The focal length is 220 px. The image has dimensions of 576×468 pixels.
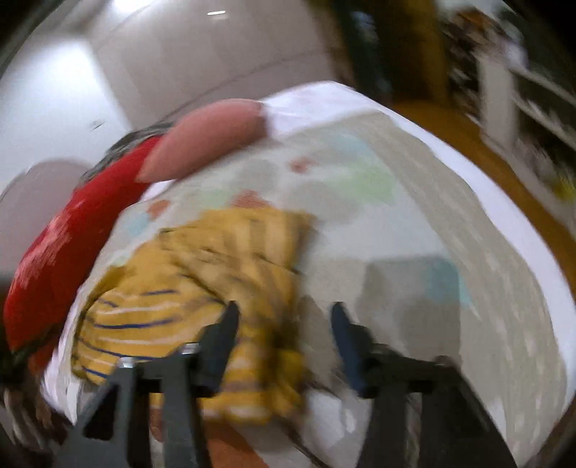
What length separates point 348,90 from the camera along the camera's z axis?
721 mm

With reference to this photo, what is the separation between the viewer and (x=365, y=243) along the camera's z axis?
0.728 feet

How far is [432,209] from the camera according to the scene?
211 mm

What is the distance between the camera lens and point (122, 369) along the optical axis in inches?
2.22

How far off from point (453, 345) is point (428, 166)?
0.25 m

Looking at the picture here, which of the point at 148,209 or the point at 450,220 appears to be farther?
the point at 148,209

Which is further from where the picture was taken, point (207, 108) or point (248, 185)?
point (207, 108)

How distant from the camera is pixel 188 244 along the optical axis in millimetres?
314

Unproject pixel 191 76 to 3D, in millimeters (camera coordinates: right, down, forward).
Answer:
(-863, -1595, 1461)

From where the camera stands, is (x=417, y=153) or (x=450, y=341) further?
(x=417, y=153)

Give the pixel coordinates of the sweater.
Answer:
[202,284]

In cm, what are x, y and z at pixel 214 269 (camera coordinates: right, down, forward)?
(-7.8, 2.4, 23.7)

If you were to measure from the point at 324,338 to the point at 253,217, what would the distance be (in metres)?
0.17

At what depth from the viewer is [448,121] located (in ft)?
4.39

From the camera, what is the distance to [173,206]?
485 mm

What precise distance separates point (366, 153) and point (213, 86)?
78.23 inches

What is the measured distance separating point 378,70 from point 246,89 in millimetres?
1828

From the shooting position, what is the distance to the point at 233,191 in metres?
0.41
